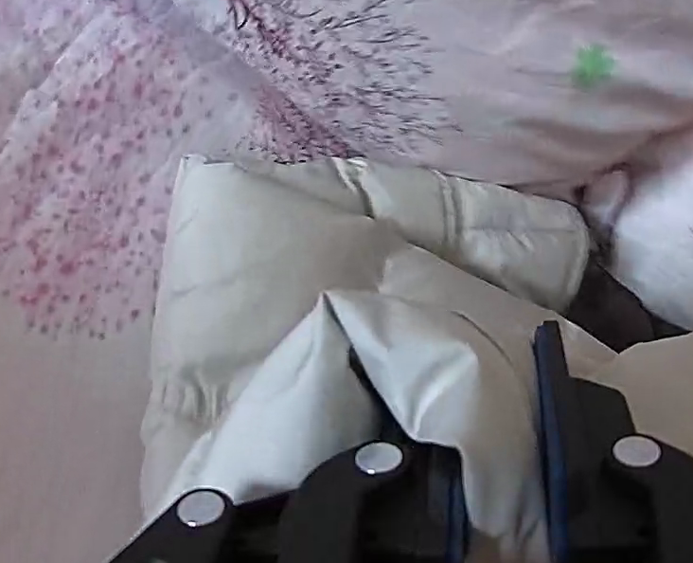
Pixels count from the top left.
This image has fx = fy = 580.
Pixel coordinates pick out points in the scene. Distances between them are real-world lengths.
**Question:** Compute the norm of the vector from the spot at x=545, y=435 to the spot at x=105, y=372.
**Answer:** Around 0.163 metres, point to point.

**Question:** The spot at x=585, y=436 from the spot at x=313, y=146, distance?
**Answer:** Best guess: 0.184 metres.

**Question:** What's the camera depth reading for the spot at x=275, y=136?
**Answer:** Estimated at 0.242 metres.

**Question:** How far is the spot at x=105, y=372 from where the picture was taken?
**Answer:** About 0.201 metres.

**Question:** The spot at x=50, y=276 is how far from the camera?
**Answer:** Somewhere near 0.193 metres.

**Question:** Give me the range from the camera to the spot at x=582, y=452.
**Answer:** 0.083 metres.

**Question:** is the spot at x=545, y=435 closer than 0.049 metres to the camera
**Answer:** No.

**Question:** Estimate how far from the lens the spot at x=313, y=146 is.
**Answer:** Estimated at 0.242 metres.

